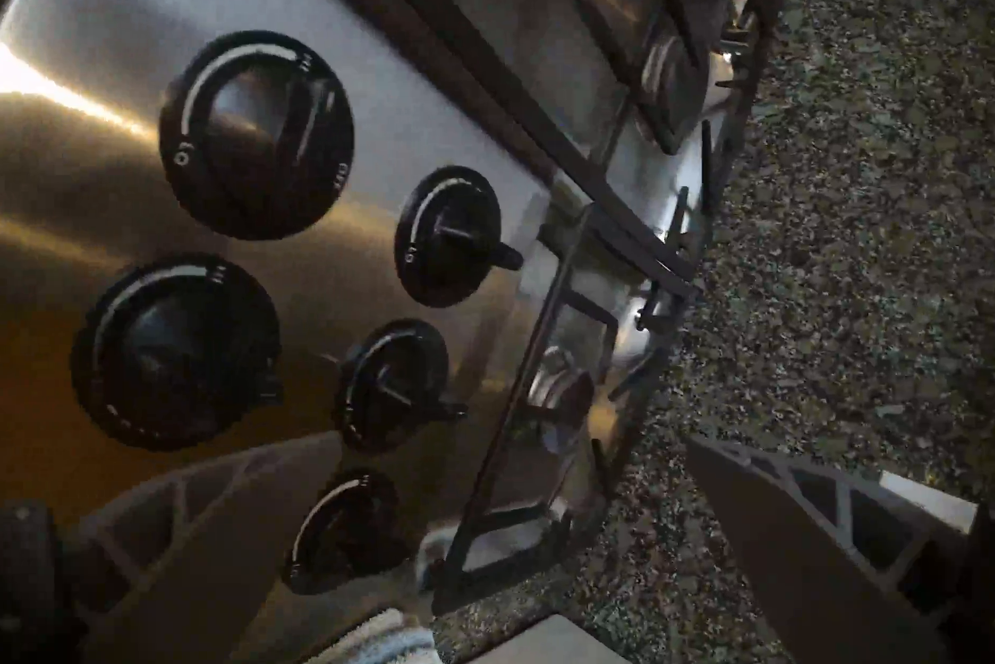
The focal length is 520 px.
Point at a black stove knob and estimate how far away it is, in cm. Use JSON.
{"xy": [179, 345], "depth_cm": 15.7}
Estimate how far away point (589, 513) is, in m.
0.473
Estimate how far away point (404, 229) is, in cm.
22.3
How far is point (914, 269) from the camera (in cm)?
45.3
